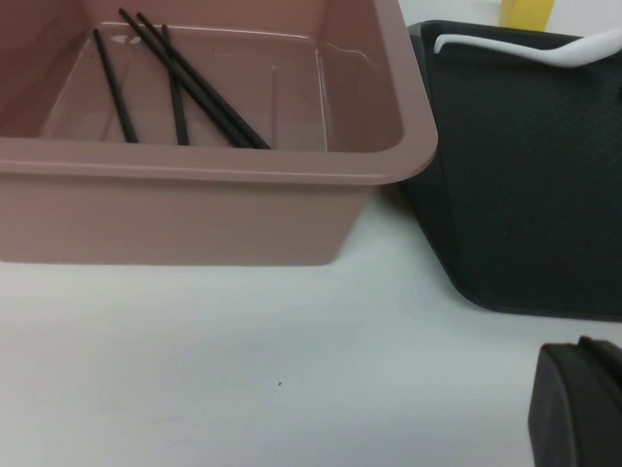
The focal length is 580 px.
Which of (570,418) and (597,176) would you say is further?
(597,176)

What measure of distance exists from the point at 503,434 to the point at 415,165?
0.12m

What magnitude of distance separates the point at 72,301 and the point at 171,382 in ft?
0.21

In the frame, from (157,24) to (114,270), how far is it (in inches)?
9.66

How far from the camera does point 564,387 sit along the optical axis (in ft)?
0.31

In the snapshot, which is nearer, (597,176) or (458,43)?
(597,176)

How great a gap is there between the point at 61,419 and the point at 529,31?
1.497 ft

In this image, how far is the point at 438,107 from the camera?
1.358 ft

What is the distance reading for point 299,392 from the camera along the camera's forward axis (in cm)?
24.9

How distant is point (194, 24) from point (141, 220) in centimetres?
25.8

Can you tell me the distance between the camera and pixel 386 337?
10.67 inches

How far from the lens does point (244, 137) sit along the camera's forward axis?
14.48 inches

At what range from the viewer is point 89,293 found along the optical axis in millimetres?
277

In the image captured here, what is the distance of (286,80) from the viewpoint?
0.43 meters

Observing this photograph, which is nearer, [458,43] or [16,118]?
[16,118]

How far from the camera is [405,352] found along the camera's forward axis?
0.873 ft

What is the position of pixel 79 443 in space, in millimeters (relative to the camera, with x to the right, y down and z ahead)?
(-87, 79, 227)

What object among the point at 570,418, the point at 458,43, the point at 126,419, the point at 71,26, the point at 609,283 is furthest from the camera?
the point at 458,43

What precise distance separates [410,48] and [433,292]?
0.12 meters

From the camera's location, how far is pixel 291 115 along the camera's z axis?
394mm

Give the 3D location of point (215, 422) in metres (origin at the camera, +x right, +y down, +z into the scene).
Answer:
(-0.038, 0.075, 0.236)

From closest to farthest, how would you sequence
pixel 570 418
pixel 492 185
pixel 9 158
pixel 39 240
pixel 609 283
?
pixel 570 418, pixel 9 158, pixel 39 240, pixel 609 283, pixel 492 185

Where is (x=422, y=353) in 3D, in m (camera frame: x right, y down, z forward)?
(0.051, 0.055, 0.266)
